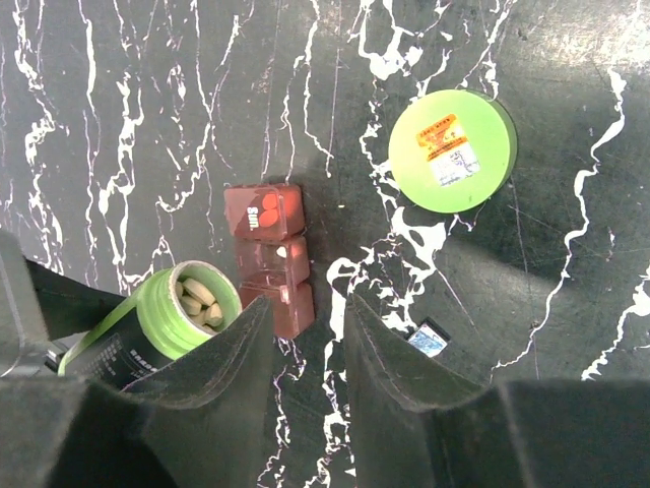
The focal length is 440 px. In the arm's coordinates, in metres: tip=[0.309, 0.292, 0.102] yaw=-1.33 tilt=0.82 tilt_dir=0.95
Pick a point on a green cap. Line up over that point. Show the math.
Green cap: pixel (453, 151)
Where the gripper would land: (405, 246)
Error right in the picture ≈ 0.025 m
Error up in the picture ≈ 0.047 m
Picture right, in the arm's axes = (cos(yaw), sin(yaw)) = (cos(-1.33), sin(-1.33)) = (0.238, -0.971)
Picture up, in the arm's axes = (-sin(yaw), cos(yaw)) = (0.971, 0.238)
Move = error right · picture right + error up · picture up = 0.025 · (0.238, -0.971) + 0.047 · (0.971, 0.238) = (0.052, -0.013) m
New position = tip + move = (0.309, 0.292) + (0.052, -0.013) = (0.361, 0.279) m
Distance to move = √(0.052² + (-0.013)²) = 0.054 m
Lined up to begin with (within 0.02 m)? 0.054 ≥ 0.02, so no
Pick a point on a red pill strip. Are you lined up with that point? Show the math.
Red pill strip: pixel (270, 255)
Where the gripper would land: (405, 246)
Error right in the picture ≈ -0.070 m
Error up in the picture ≈ -0.012 m
Picture right, in the arm's axes = (cos(yaw), sin(yaw)) = (cos(-1.33), sin(-1.33)) = (0.238, -0.971)
Picture up, in the arm's axes = (-sin(yaw), cos(yaw)) = (0.971, 0.238)
Move = error right · picture right + error up · picture up = -0.070 · (0.238, -0.971) + (-0.012) · (0.971, 0.238) = (-0.028, 0.065) m
New position = tip + move = (0.309, 0.292) + (-0.028, 0.065) = (0.281, 0.357) m
Distance to move = √((-0.028)² + 0.065²) = 0.071 m
Lined up (within 0.02 m)? 0.071 ≥ 0.02, so no
